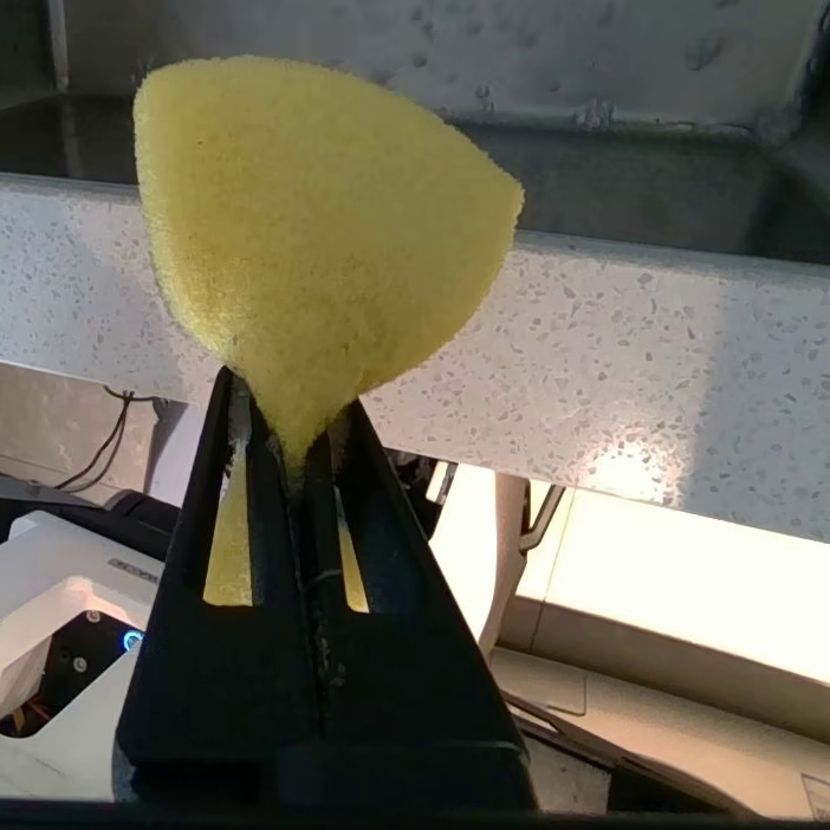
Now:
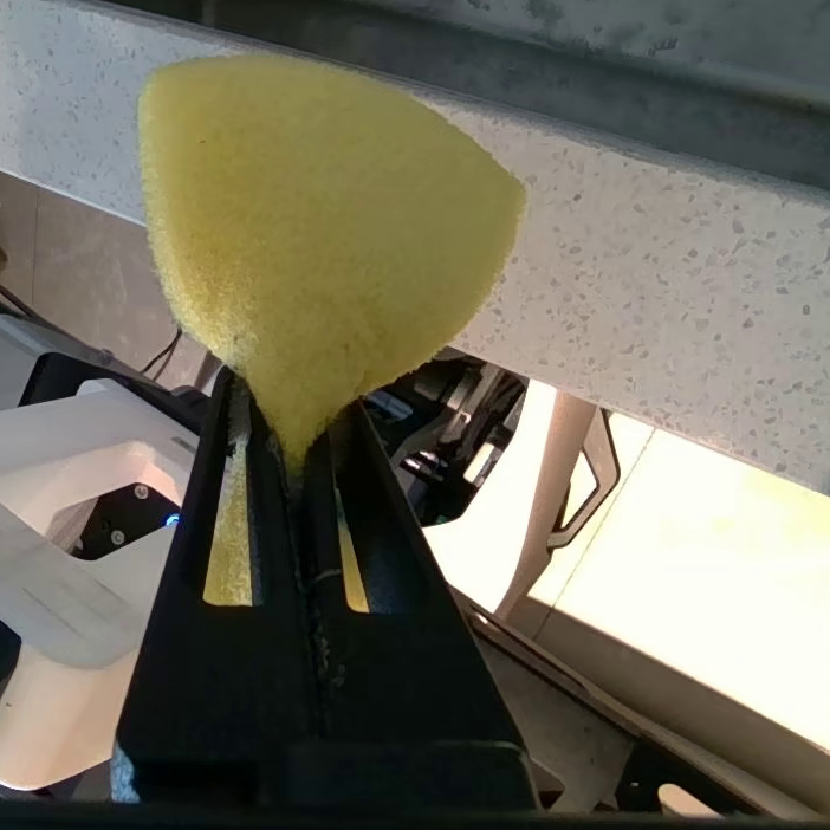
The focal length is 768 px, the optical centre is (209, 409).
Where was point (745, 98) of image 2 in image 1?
[573, 135]
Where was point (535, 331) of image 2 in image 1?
[416, 411]
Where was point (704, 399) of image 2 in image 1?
[583, 449]
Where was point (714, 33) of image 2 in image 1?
[531, 81]
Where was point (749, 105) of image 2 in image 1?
[577, 142]
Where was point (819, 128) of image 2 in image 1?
[643, 153]
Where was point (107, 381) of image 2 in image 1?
[37, 514]
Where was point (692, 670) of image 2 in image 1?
[688, 635]
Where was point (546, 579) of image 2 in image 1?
[529, 579]
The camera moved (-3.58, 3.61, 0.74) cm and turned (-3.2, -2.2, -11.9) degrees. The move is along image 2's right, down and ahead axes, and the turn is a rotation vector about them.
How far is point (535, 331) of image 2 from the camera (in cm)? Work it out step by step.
Same point in image 1: (416, 411)
Lens distortion: small
With the camera's turn undone = (416, 411) rotated by (3.2, 2.2, 11.9) degrees = (447, 414)
Disparity in x = 447 − 535 = -88 px
Pixels from centre = 447 − 209 = 238 px
Depth = (focal length × move right − pixels from centre × move ahead) / disparity = (768 × (-3.58) − 238 × 0.74) / (-88) = (-2749.44 − 176.12) / (-88) = -2925.56 / (-88) = 33.2 cm
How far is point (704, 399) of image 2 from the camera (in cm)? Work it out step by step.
Same point in image 1: (583, 449)
Lens distortion: small
With the camera's turn undone = (583, 449) rotated by (3.2, 2.2, 11.9) degrees = (606, 487)
Disparity in x = 606 − 704 = -98 px
Pixels from centre = 606 − 209 = 397 px
Depth = (focal length × move right − pixels from centre × move ahead) / disparity = (768 × (-3.58) − 397 × 0.74) / (-98) = (-2749.44 − 293.78) / (-98) = -3043.22 / (-98) = 31.1 cm
